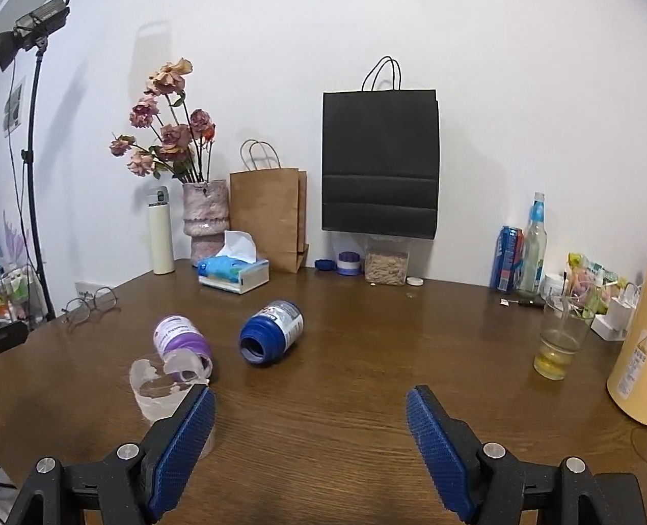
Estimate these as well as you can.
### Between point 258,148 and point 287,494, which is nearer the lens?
point 287,494

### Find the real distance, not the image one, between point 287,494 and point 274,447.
5.6 cm

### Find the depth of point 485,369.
38.2 cm

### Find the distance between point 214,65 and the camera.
77.1 cm

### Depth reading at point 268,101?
77.0 cm

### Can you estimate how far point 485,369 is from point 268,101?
80.0 cm

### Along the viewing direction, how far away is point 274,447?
25.2 cm

